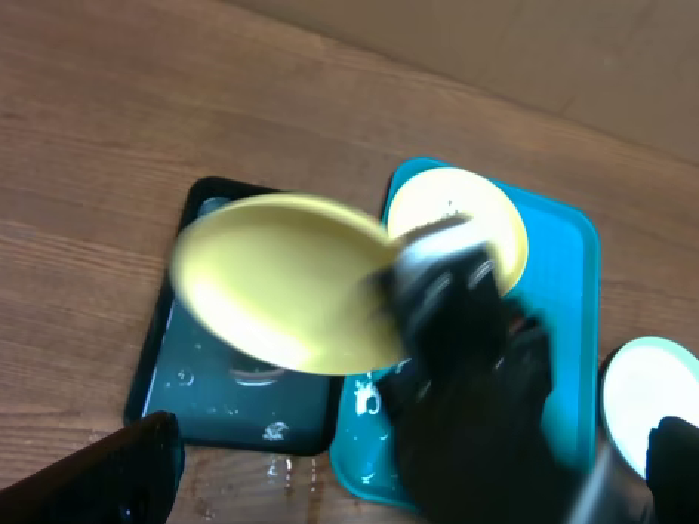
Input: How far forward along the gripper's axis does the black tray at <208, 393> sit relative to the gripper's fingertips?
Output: roughly 0.296 m
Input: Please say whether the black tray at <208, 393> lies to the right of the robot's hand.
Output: no
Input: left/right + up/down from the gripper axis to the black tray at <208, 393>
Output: 0.205 m left, then 0.245 m down
